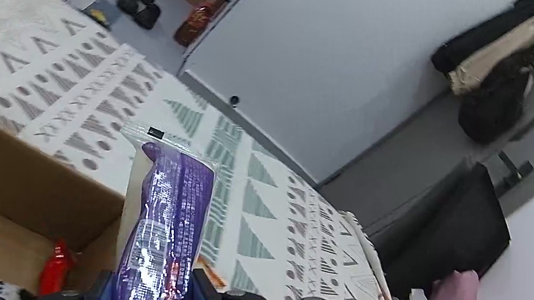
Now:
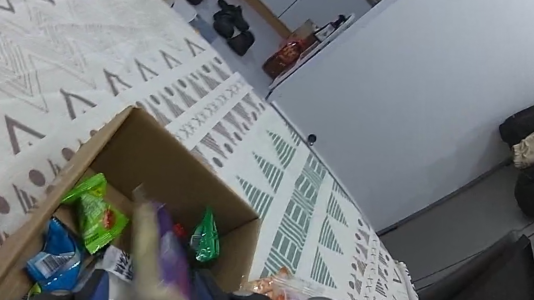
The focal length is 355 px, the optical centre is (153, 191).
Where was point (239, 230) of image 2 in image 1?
[115, 224]
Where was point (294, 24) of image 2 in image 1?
out of view
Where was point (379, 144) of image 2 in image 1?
[306, 94]
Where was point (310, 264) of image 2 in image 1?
[235, 239]
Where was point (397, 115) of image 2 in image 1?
[319, 62]
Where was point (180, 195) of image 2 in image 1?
[36, 197]
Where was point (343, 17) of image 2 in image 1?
out of view
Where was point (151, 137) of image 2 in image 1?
out of view
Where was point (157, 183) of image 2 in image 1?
[8, 189]
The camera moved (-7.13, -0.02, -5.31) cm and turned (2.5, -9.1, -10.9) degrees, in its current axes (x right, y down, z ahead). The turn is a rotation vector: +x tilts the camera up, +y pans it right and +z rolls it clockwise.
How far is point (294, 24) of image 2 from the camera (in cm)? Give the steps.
In image 1: out of view, so can't triangulate
Depth by eye ≈ 231.8 cm
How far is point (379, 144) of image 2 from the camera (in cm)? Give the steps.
In image 1: (306, 94)
Lens distortion: too large to triangulate
Depth by eye ≈ 141.5 cm
